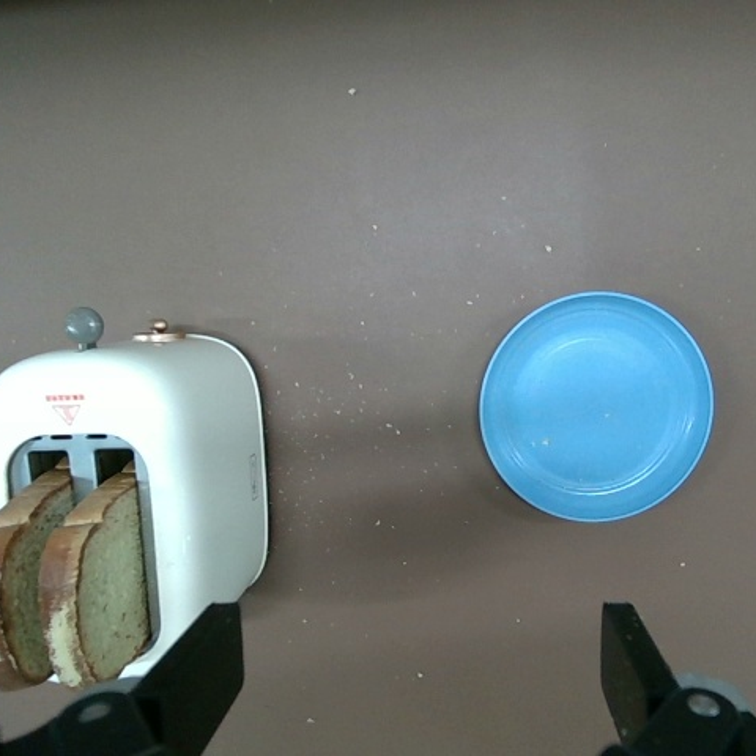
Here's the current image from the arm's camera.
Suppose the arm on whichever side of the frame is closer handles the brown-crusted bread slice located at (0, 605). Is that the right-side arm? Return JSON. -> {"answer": "no"}
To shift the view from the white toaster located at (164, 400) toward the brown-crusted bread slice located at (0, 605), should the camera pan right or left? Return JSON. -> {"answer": "left"}
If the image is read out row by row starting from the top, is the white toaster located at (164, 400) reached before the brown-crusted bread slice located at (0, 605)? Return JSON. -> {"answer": "yes"}
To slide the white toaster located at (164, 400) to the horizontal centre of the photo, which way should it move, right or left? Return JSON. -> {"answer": "right"}
